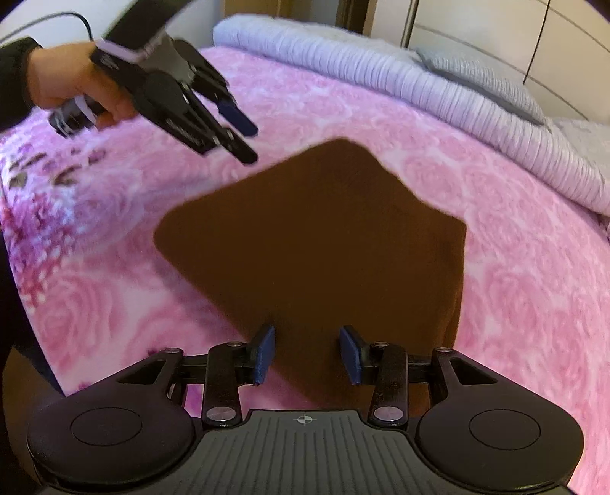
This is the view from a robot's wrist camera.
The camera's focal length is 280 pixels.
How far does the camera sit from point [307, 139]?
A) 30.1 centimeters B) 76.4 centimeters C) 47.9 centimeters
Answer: C) 47.9 centimeters
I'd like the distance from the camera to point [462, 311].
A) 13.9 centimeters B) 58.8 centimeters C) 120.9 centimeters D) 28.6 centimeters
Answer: D) 28.6 centimeters
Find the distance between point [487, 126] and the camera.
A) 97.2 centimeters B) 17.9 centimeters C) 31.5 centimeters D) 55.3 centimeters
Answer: D) 55.3 centimeters
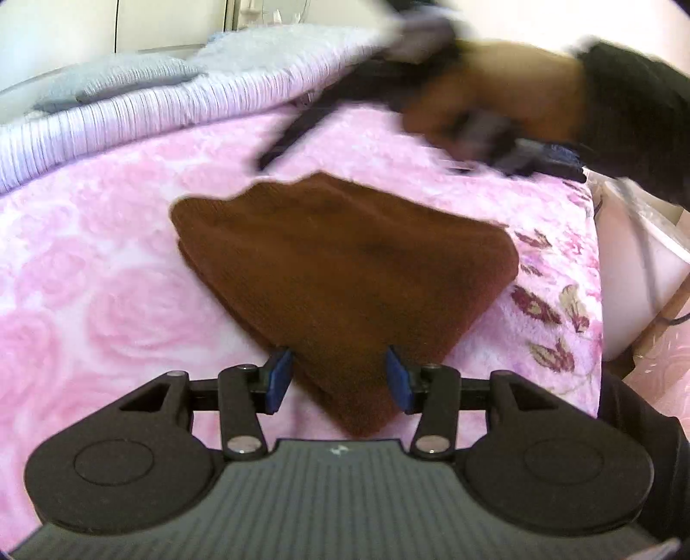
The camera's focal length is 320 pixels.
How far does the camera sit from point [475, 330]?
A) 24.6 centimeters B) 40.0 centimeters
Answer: A) 24.6 centimeters
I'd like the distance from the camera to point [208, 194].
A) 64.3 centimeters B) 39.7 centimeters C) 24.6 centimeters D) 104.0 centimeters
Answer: B) 39.7 centimeters
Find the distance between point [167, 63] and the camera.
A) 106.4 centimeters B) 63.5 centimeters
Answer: B) 63.5 centimeters
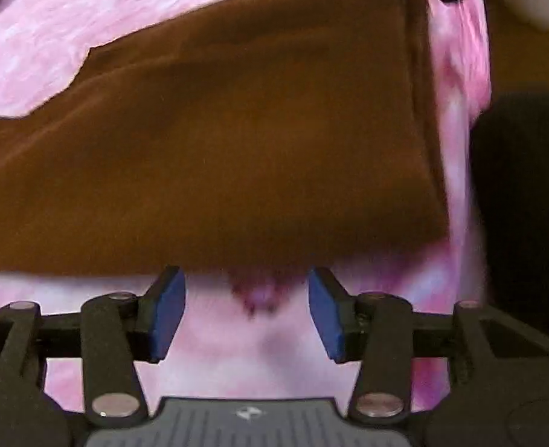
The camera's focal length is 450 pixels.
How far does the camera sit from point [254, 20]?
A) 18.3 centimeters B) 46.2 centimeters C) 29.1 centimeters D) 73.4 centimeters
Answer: C) 29.1 centimeters
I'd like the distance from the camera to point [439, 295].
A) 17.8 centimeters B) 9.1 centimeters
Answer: A) 17.8 centimeters
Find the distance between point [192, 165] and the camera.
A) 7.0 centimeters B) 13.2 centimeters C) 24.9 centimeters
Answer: C) 24.9 centimeters
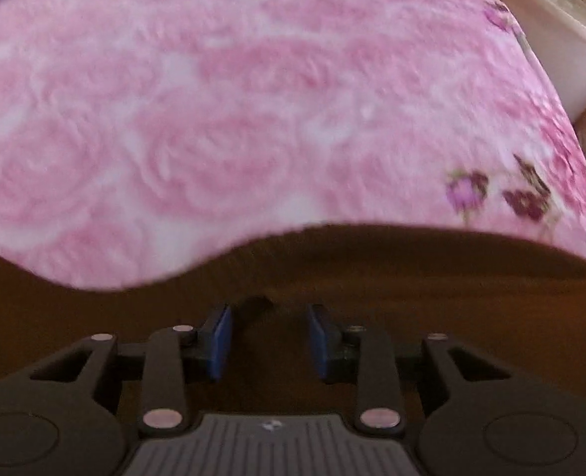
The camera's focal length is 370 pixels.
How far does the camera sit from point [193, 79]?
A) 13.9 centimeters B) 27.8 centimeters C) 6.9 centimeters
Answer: B) 27.8 centimeters
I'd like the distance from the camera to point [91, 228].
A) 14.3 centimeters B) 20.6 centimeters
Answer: B) 20.6 centimeters
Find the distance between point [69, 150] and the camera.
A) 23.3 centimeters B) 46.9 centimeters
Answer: A) 23.3 centimeters
